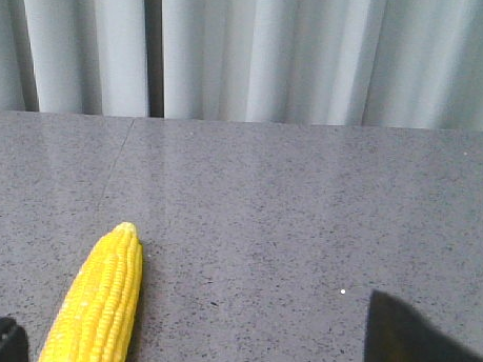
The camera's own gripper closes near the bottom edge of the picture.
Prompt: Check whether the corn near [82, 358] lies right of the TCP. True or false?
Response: False

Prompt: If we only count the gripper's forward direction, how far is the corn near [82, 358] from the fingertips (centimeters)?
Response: 15.9 cm

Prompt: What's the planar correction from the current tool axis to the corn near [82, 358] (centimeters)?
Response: Left: 6.8 cm, down: 12.0 cm

